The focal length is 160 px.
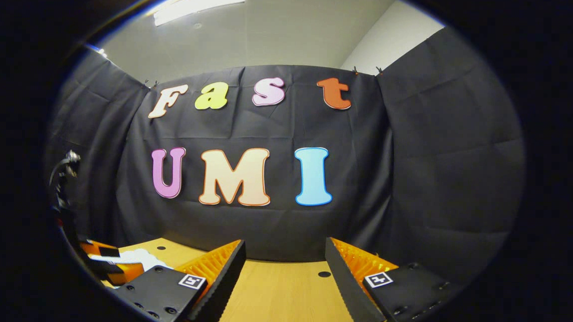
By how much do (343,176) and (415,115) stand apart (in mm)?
582

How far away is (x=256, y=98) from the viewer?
0.846m

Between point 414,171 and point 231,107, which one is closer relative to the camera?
point 414,171

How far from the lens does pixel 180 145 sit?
0.728 meters

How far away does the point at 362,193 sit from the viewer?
0.733 metres

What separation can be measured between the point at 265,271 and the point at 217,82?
1.249 m

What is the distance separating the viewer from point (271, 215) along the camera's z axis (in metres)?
0.685

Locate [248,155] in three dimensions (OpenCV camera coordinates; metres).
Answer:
(-0.182, -0.031, 0.750)

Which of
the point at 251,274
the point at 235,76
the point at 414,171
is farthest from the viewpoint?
the point at 235,76

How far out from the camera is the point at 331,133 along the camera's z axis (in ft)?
2.638

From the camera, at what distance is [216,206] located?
2.225ft

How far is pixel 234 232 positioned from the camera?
25.81 inches

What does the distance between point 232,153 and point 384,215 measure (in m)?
0.895

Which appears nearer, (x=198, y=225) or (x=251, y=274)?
(x=251, y=274)

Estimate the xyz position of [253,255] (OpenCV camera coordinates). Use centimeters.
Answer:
(-15.9, 51.5, 63.5)

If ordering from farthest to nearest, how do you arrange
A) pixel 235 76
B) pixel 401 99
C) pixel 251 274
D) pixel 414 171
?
pixel 235 76 > pixel 401 99 > pixel 414 171 > pixel 251 274

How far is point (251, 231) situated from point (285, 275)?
282 millimetres

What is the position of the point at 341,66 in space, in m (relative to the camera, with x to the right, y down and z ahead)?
(0.912, -1.816, 2.132)

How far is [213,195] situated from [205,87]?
78.8 cm

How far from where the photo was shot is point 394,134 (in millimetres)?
799

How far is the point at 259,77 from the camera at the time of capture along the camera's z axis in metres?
0.902

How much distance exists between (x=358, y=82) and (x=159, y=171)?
55.16 inches

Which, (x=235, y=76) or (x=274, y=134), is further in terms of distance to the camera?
(x=235, y=76)
